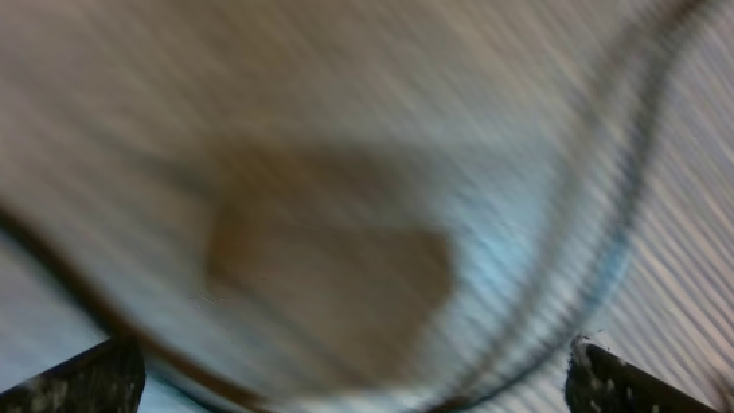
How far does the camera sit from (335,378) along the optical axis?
0.13 meters

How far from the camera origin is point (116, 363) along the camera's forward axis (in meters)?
0.08

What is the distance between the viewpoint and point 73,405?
0.07 meters

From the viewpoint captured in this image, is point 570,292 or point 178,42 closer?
point 178,42

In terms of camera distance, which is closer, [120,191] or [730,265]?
[120,191]

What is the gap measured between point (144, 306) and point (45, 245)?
3.0cm

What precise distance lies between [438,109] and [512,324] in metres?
0.07

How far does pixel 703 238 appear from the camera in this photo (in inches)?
5.69

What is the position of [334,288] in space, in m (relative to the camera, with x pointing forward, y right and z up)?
(0.127, -0.010, -0.024)

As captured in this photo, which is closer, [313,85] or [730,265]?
[313,85]

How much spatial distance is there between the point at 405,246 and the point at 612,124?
7.4 cm

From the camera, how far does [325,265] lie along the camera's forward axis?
0.413 ft

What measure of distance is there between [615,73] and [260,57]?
10.5cm

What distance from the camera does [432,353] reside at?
135 millimetres

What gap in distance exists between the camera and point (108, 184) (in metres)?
0.11

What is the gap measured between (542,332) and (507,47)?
8.9 cm

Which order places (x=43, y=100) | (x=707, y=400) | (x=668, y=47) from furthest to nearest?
1. (x=707, y=400)
2. (x=668, y=47)
3. (x=43, y=100)

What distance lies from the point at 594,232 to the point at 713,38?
70mm

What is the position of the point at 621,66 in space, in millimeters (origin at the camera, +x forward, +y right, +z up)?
(132, 77, 42)

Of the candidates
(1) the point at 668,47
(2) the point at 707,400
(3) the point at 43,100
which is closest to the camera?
(3) the point at 43,100

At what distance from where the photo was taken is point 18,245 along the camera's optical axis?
0.368 ft

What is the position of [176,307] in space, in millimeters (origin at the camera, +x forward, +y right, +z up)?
(121, -53, -28)

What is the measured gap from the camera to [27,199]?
11.1 centimetres
